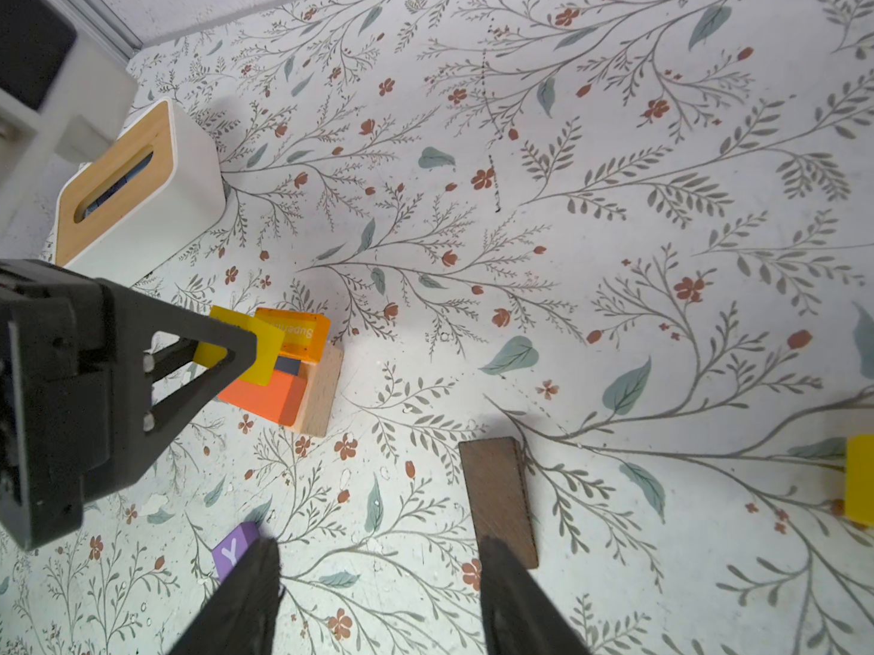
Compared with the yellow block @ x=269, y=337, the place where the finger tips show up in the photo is lower.
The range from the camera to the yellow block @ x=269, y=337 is 22.6cm.
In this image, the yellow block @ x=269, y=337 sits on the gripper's left.
